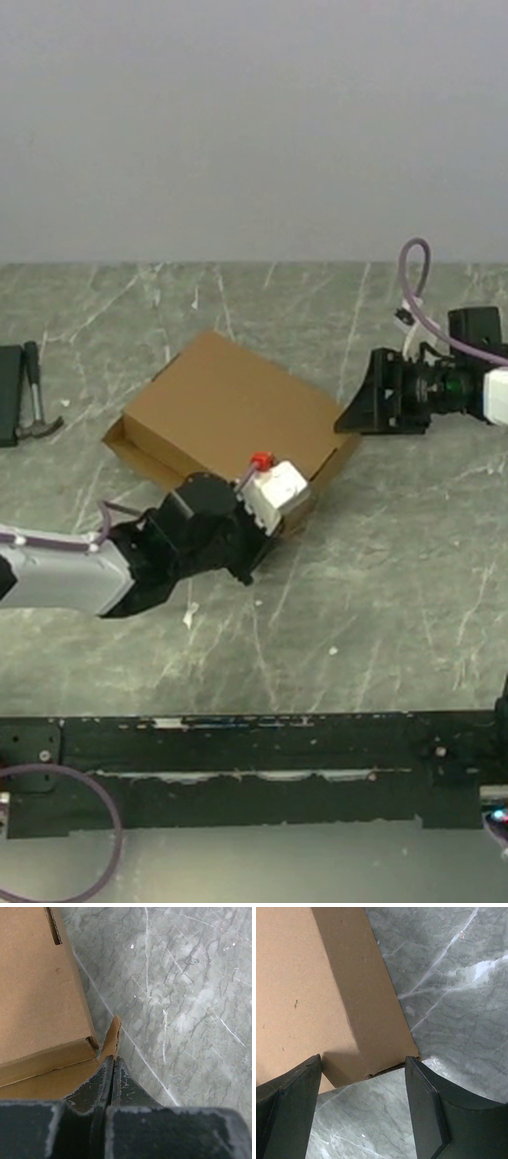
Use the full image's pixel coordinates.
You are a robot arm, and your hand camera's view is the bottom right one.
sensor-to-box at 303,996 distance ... 0.152 meters.
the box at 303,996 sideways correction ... 0.040 meters left.
